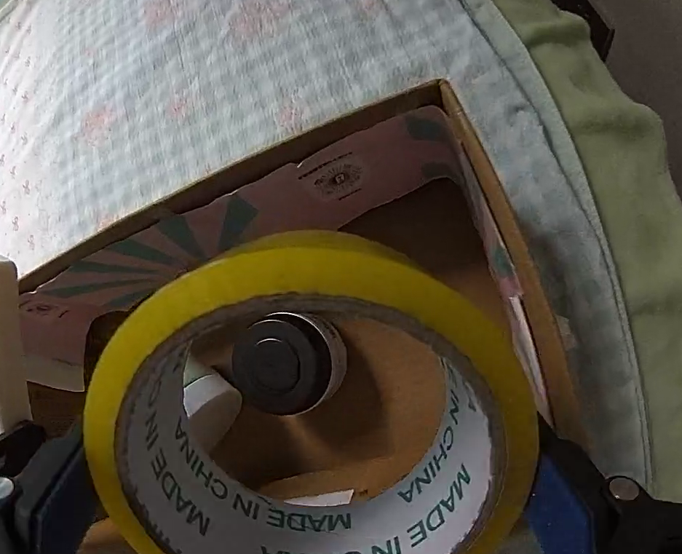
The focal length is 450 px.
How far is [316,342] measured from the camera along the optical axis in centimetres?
22.1

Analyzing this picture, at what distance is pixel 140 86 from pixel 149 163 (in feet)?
0.253

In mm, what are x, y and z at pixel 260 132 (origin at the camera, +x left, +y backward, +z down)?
(53, -288, -97)

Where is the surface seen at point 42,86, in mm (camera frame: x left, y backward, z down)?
(322, -376, -209)

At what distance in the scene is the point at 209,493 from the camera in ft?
0.362

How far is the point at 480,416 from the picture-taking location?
0.307 ft

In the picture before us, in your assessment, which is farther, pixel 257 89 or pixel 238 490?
pixel 257 89

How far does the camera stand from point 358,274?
7.5cm

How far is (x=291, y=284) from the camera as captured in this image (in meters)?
0.074

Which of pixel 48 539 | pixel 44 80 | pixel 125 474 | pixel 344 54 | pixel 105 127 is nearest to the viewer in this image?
pixel 48 539

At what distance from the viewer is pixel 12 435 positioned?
0.425 feet

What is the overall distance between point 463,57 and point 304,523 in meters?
0.259

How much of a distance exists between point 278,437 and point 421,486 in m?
0.167

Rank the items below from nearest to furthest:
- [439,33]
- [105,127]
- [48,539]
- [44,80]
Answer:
[48,539] → [439,33] → [105,127] → [44,80]

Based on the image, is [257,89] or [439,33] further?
[257,89]

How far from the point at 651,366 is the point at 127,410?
0.857 ft

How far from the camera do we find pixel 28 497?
6.2cm

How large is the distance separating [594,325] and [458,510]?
0.165 m

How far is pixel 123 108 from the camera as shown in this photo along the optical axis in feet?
1.079

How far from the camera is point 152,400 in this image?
0.094m

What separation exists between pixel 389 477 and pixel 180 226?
15.9 centimetres

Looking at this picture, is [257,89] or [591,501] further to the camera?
[257,89]

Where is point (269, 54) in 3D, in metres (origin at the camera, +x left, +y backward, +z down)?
(0.050, -0.295, -0.161)
